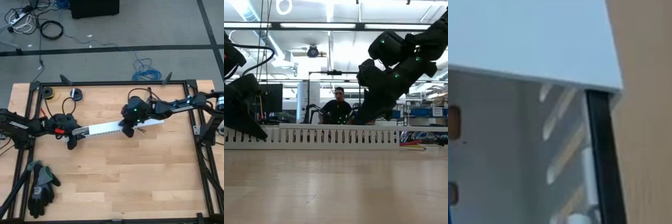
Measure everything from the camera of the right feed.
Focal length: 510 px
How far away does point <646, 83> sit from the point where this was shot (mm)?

The depth is 190 millimeters.

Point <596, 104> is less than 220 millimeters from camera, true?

Yes.

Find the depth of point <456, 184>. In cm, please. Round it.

It's about 13 centimeters away.

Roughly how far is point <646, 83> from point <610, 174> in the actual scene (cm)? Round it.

It comes to 9 centimeters.

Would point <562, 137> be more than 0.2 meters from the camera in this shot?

No.

